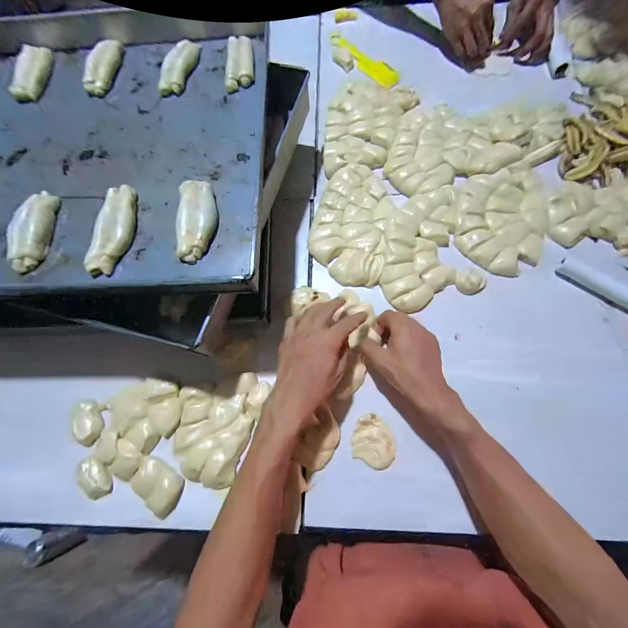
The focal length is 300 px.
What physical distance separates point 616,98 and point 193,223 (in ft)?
2.399

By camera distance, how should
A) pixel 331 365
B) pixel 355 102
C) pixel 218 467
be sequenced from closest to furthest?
pixel 331 365 < pixel 218 467 < pixel 355 102

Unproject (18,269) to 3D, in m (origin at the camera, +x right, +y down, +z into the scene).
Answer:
(-0.341, -0.052, 0.345)

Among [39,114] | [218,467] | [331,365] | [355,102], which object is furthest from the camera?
[355,102]

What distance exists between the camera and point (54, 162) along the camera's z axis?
1.358 ft

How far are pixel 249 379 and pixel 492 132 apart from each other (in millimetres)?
576

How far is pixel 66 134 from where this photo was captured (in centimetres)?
42.8

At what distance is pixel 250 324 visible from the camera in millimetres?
424

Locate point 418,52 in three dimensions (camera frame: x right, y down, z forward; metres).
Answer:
(0.211, -0.527, 0.602)

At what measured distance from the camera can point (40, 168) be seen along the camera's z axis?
413mm

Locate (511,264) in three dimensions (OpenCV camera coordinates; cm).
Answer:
(29.6, -7.4, 44.9)

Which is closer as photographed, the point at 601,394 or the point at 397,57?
the point at 601,394

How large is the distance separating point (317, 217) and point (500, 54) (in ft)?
1.677

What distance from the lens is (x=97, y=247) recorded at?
13.65 inches

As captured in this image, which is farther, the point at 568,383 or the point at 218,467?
the point at 568,383

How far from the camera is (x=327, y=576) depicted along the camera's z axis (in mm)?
375

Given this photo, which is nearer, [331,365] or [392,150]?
[331,365]

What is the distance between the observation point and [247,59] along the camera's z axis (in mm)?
443

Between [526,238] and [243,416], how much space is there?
0.499 meters

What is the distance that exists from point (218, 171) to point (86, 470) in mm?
424

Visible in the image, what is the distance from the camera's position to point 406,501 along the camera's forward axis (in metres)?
0.394

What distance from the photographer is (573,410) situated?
498 mm

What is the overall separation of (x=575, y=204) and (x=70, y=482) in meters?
0.845
